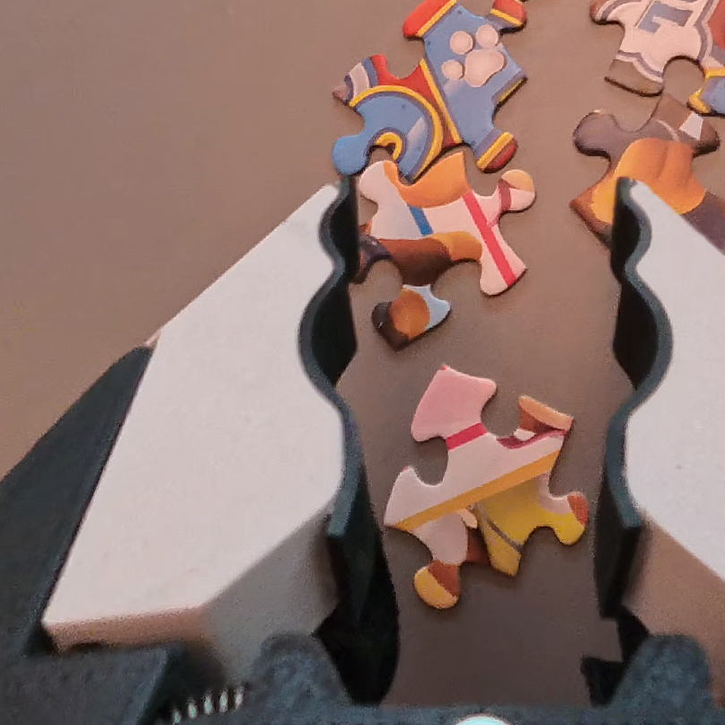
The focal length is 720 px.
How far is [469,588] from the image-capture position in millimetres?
168

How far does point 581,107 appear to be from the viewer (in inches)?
6.16

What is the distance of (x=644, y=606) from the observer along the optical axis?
0.239ft

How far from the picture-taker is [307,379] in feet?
0.296

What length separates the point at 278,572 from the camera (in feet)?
0.236

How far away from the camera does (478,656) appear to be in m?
0.167

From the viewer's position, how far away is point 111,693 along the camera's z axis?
0.215ft

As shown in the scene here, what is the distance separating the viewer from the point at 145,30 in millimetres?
202

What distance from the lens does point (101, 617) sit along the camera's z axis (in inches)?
2.78
